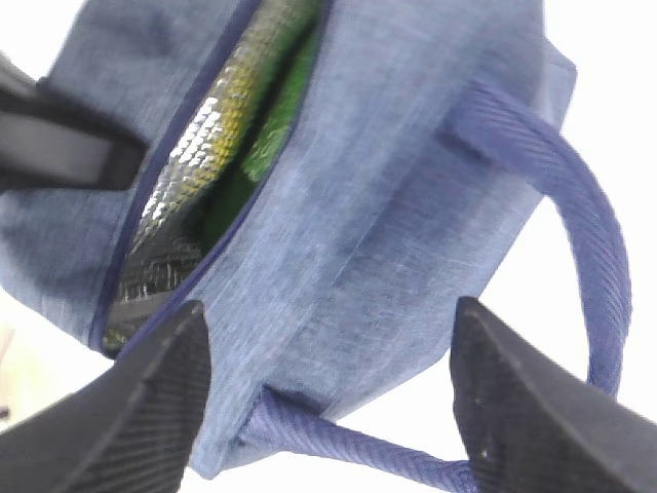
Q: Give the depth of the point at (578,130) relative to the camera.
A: roughly 0.288 m
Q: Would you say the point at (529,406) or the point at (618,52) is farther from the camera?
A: the point at (618,52)
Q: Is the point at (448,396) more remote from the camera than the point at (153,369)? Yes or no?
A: yes
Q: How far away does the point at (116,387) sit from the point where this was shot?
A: roughly 0.080 m
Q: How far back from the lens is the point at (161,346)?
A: roughly 0.093 m
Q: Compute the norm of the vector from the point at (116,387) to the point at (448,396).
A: roughly 0.264 m
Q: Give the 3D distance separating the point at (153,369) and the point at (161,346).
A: roughly 0.008 m
